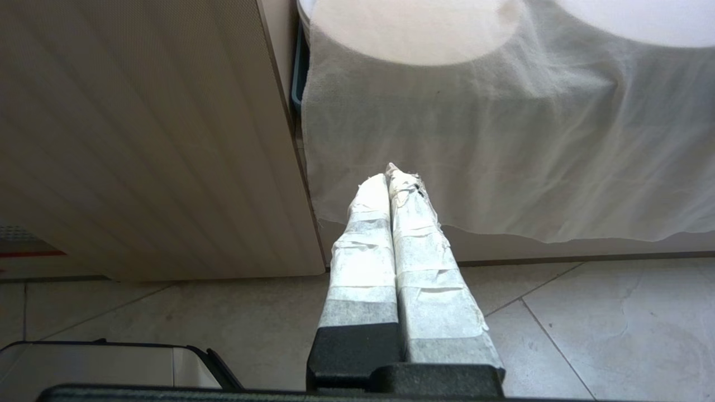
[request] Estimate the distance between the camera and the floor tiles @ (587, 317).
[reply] ~69.2cm
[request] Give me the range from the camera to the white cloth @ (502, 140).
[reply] ~39.8cm
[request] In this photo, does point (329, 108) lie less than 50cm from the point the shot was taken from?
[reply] yes
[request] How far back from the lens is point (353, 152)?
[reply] ~40.2cm
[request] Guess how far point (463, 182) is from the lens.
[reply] ~46.0cm
